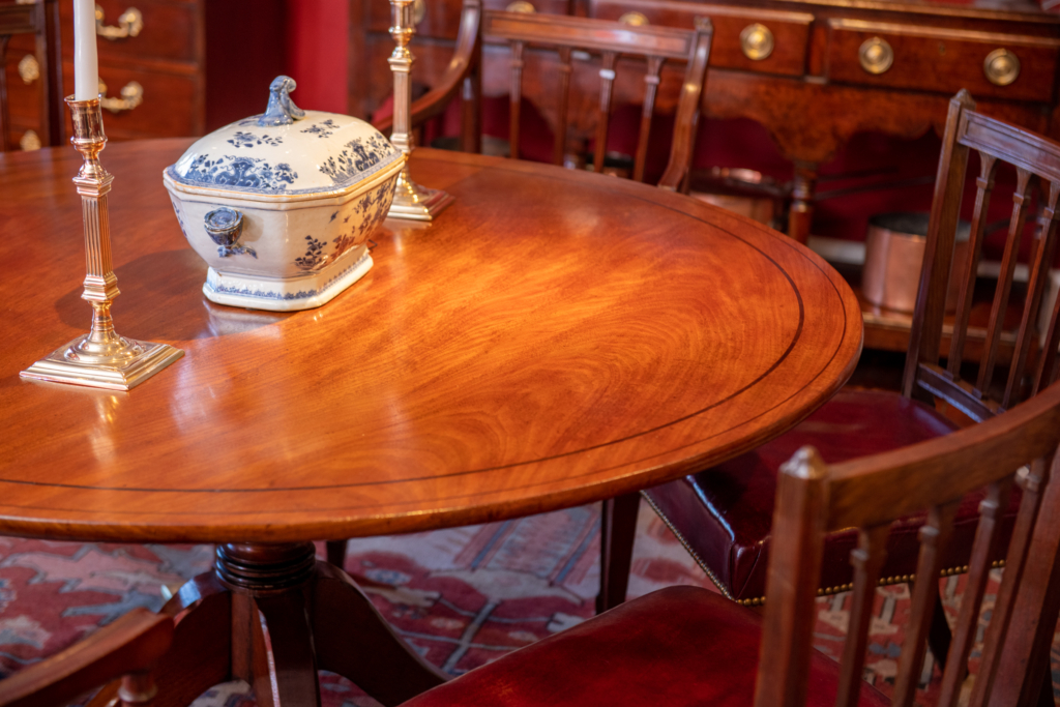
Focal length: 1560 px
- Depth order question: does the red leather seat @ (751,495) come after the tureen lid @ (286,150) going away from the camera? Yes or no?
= Yes.
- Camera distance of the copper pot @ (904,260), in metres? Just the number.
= 3.028
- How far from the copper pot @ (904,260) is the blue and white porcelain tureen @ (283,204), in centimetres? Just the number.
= 178.5
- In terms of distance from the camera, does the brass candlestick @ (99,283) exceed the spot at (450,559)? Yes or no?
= No.
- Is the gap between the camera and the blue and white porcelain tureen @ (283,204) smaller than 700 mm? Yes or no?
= No.
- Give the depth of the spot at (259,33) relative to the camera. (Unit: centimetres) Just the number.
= 365.7
